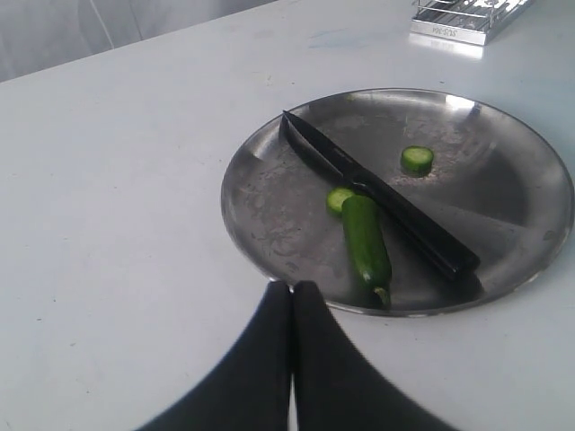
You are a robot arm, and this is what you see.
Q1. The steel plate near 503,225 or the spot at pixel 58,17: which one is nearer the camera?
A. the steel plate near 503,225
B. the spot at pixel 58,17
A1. A

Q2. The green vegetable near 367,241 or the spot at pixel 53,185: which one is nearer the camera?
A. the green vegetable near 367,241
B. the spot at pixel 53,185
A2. A

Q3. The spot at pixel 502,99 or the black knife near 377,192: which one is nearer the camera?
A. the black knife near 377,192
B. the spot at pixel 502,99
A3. A

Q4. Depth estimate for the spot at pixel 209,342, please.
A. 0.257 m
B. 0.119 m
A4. A

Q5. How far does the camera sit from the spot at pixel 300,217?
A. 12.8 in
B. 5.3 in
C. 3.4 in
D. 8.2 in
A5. A

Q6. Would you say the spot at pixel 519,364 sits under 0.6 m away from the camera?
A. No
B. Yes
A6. B

